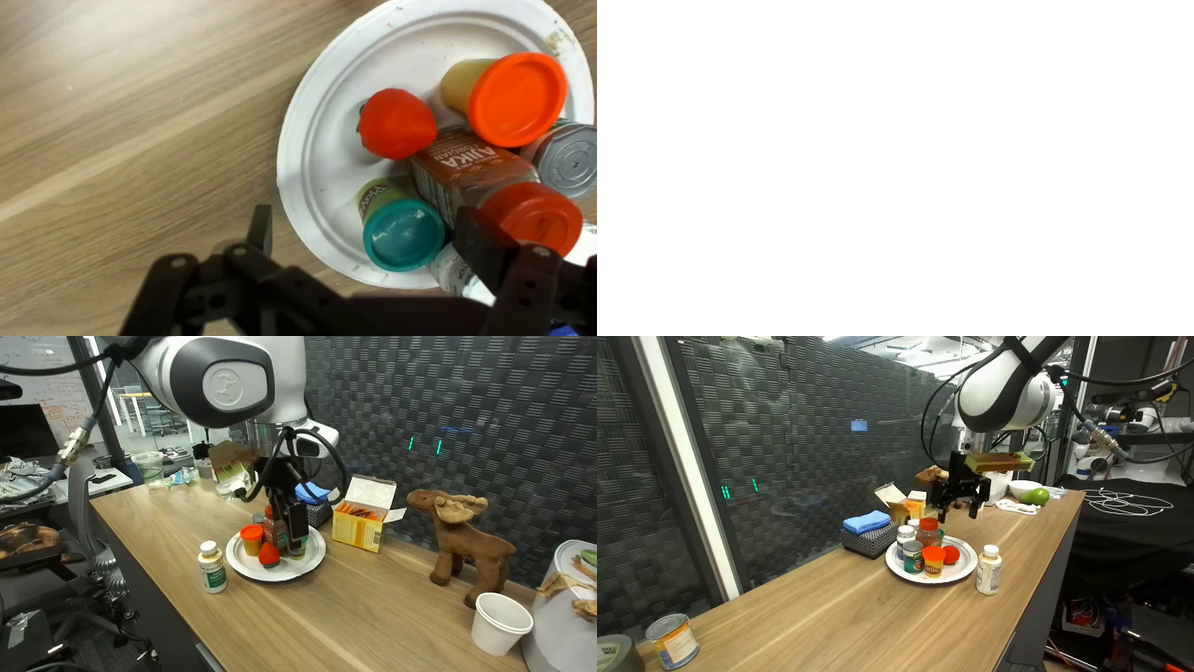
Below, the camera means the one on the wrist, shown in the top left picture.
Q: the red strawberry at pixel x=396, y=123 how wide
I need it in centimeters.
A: 4
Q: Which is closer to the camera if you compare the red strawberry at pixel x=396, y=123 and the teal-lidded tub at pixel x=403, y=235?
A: red strawberry
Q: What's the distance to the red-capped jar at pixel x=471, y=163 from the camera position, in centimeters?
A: 19
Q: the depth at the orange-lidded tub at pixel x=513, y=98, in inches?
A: 7
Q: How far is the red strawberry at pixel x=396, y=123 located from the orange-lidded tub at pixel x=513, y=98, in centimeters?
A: 7
